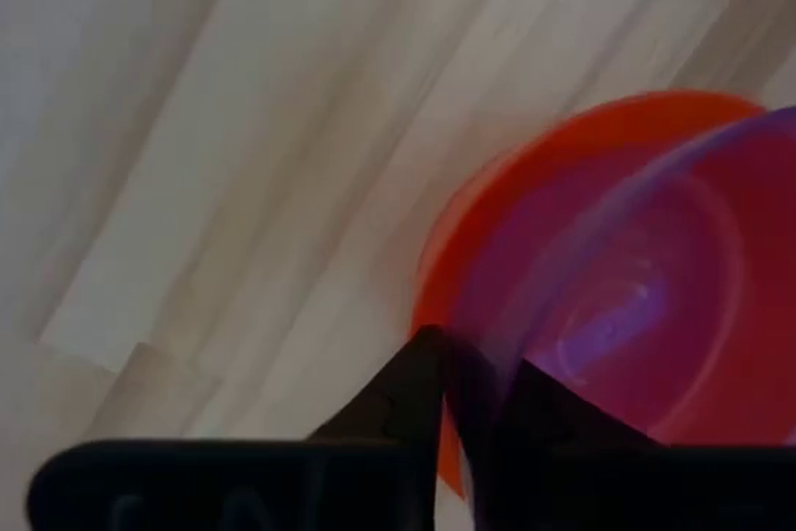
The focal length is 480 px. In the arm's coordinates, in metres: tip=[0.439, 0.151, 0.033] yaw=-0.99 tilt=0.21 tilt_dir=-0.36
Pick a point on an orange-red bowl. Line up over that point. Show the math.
Orange-red bowl: at (531, 162)
Where the gripper would land: (423, 299)
Gap right in the picture: about 0.022 m
Gap up in the picture: about 0.042 m
Picture right, in the arm's axes = (cos(yaw), sin(yaw)) = (cos(-0.99), sin(-0.99)) = (0.549, -0.836)
Picture up, in the arm's axes = (-sin(yaw), cos(yaw)) = (0.836, 0.549)
Move = gap right * picture right + gap up * picture up = 0.022 * (0.549, -0.836) + 0.042 * (0.836, 0.549) = (0.047, 0.005) m
Target = tip + move = (0.439, 0.151) + (0.047, 0.005) = (0.486, 0.156) m
Distance to move = sqrt(0.047^2 + 0.005^2) = 0.047 m
Lined up before the move (within 0.02 m)? 0.047 >= 0.02, so no
